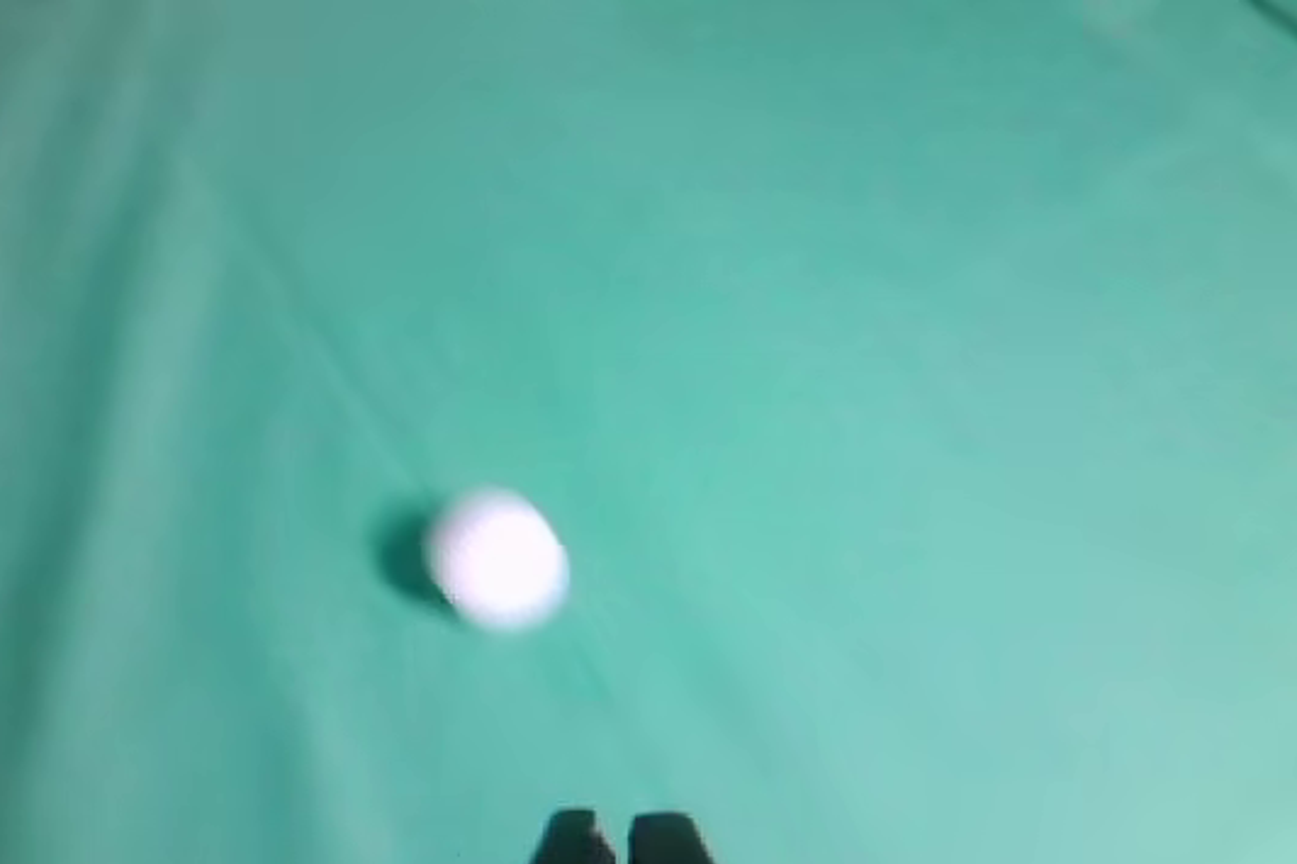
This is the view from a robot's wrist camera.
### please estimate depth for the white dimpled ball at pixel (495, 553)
The camera is 38.6cm from the white dimpled ball at pixel (495, 553).

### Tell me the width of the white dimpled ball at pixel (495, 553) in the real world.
About 4.1cm across.

